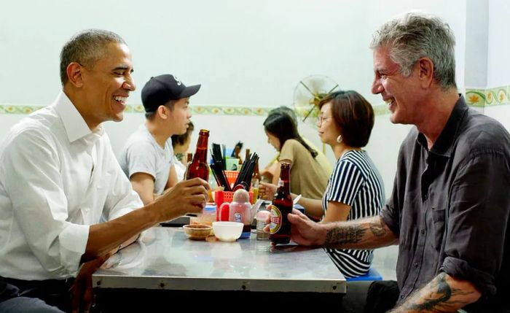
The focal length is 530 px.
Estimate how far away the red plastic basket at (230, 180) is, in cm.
283.7
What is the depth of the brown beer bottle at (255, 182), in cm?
315.0
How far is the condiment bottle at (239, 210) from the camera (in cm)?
200.2
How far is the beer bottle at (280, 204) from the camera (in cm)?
188.0
